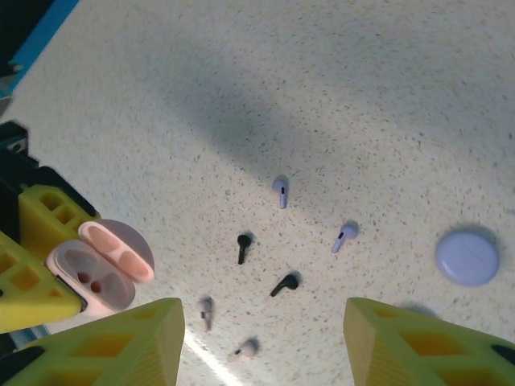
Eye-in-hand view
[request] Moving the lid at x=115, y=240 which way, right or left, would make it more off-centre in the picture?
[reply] left
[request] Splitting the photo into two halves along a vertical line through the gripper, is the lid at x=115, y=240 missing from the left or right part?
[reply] right
